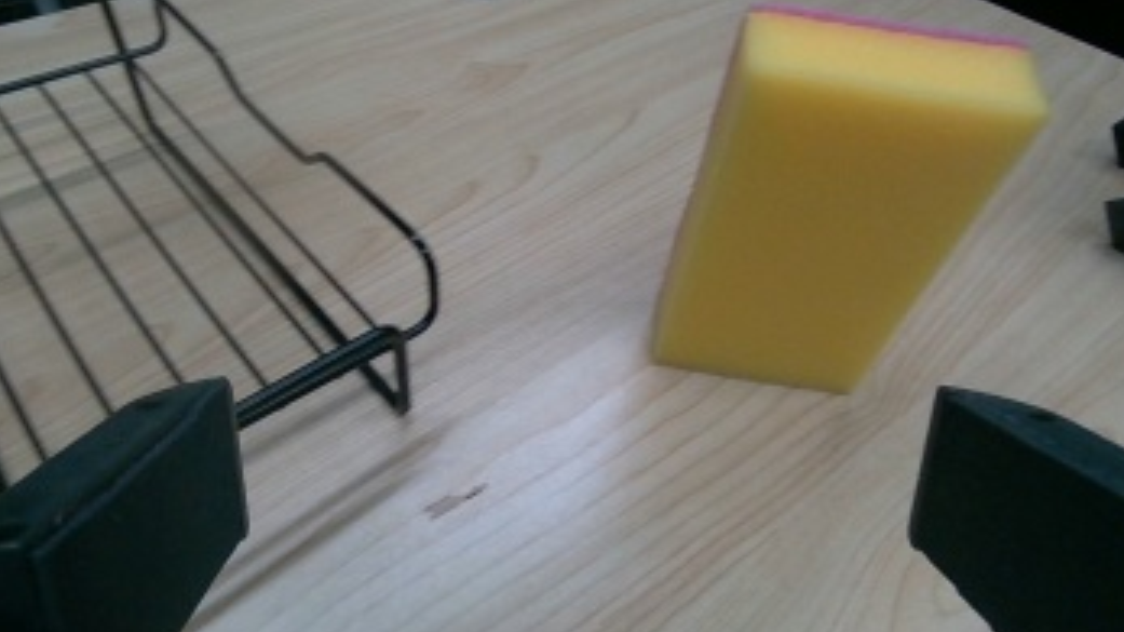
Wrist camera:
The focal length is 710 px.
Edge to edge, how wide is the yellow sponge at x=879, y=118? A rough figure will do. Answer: ~7 centimetres
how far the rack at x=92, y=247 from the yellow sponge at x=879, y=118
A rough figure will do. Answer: ~26 centimetres
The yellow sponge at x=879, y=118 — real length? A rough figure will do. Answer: ~11 centimetres
